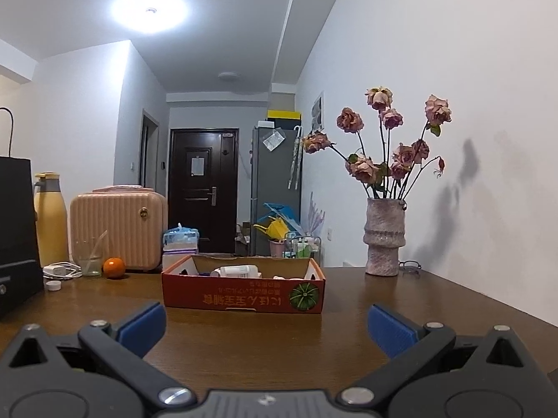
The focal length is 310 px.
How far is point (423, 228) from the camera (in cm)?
101.0
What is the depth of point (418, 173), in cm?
103.0
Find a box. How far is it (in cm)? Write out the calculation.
Pixel: (189, 289)
Opposite edges: (162, 281), (324, 287)
Size in pixels = √((324 - 162)² + (287 - 281)²) = 162 px
True size ≈ 31.9 cm
Distance from the camera = focal length · true size / size in pixels = 310 · 31.9 / 162 = 61.0 cm
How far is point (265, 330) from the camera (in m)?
0.507
